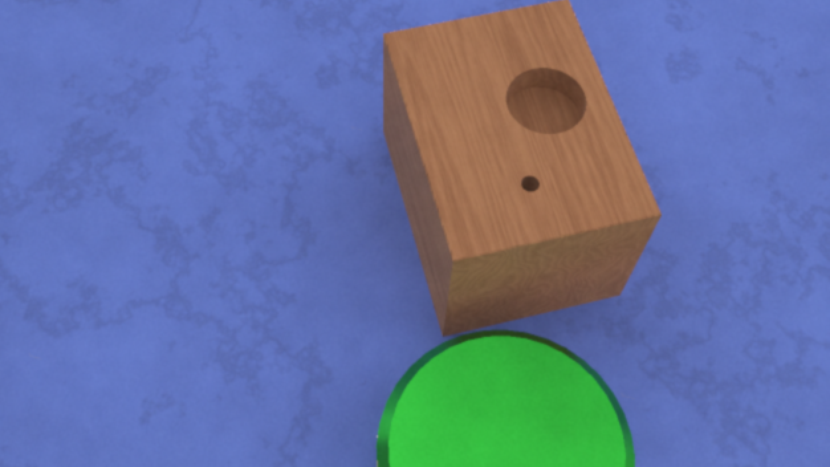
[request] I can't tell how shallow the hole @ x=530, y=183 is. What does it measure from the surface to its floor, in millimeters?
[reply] 9
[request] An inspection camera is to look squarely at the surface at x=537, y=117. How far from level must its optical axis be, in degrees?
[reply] 90
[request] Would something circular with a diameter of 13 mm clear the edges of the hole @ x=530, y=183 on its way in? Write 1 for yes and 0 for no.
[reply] 0
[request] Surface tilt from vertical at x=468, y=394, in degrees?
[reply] 90
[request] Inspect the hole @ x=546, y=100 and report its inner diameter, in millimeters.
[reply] 29
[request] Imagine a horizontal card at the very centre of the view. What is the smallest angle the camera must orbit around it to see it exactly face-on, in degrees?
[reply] 27
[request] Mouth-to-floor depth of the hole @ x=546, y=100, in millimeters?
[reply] 12
